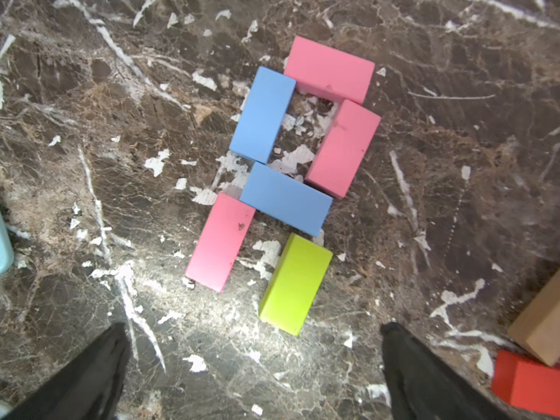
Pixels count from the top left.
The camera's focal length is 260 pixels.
I'm trying to figure out which is farther from the gripper's fingertips, the pink block @ (229, 219) or the red rectangular block @ (332, 74). Which is it?
Answer:
The red rectangular block
right or left: which way should the wooden block @ (301, 267) be moved, in this photo, to come into line with the gripper?
Answer:
Left
In the displayed image, does the wooden block @ (301, 267) lie down or up relative to the red rectangular block @ (332, 74)?
Answer:
Down
